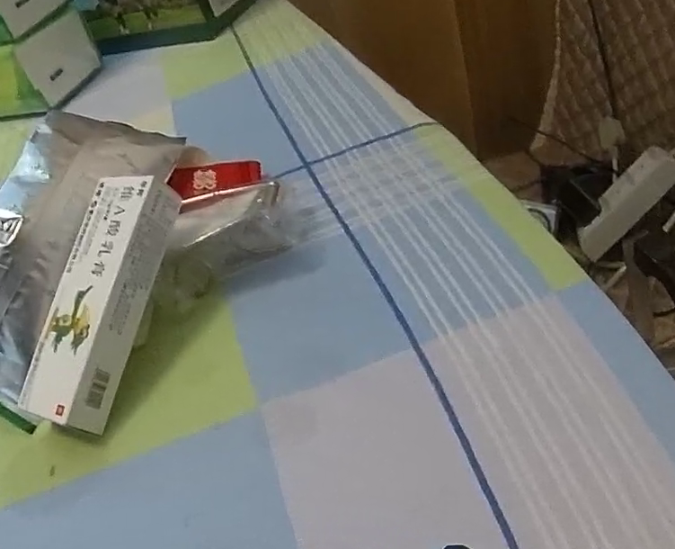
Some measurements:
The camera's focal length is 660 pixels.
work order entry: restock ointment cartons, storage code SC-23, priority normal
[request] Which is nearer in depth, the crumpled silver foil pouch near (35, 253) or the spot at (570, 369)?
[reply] The spot at (570, 369).
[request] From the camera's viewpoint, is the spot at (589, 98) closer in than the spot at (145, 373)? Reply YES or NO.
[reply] NO.
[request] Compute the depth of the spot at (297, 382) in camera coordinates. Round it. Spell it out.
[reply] Twelve inches.
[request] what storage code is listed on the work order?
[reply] it's SC-23
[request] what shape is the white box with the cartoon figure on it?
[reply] it's a long, thin rectangular box.
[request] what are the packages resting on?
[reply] they're on a table covered with a blue, green and pale checked cloth with stripes.
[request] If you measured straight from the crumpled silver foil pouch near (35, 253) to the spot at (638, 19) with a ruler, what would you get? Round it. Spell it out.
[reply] Twenty-eight inches.
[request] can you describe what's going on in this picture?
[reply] a few packaged items, including a silver foil bag, a slim white box with chinese writing and some clear plastic packaging, are piled on the left side of a table. some green and white boxes sit behind them at the top left. off to the right, past the table's edge, there's a white power strip and some dark clutter.
